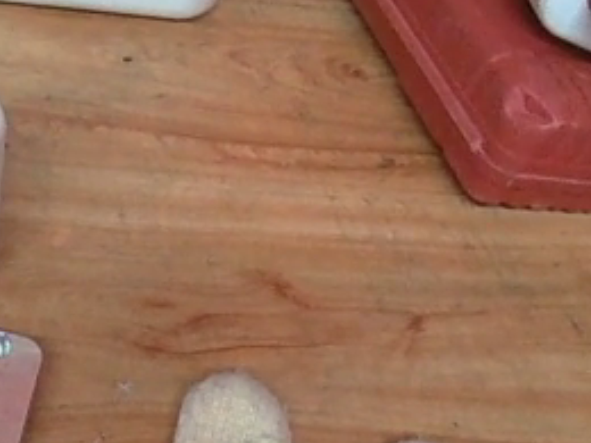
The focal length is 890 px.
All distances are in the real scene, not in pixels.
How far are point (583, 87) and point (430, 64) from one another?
50 millimetres

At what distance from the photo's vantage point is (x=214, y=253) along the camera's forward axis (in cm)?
24.8

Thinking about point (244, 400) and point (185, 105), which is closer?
point (244, 400)

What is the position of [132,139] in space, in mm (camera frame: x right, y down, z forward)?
(-50, -25, 272)

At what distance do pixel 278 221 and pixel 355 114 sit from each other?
7.1 centimetres

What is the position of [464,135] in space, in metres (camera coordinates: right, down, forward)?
(0.053, -0.027, 0.293)

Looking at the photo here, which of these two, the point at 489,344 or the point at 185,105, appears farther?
the point at 185,105

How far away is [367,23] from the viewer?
0.365 meters

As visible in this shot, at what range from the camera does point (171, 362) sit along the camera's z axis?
8.44 inches

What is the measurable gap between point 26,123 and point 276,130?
0.274 feet

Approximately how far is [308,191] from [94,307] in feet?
0.290

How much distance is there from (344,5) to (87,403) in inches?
9.16

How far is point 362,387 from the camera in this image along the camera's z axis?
0.228 metres

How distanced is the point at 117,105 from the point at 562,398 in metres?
0.159

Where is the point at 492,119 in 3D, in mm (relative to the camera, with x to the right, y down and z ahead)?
(60, -31, 284)

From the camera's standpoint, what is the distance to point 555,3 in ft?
0.960

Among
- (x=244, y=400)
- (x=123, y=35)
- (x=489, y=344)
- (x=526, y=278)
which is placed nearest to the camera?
(x=244, y=400)

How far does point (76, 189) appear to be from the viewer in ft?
0.814

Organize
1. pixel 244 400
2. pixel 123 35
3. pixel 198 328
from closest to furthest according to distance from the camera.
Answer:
1. pixel 244 400
2. pixel 198 328
3. pixel 123 35

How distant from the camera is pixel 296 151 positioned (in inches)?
11.59

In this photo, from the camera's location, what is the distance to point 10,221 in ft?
0.759

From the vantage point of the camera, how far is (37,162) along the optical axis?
251mm

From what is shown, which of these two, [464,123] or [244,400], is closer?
[244,400]
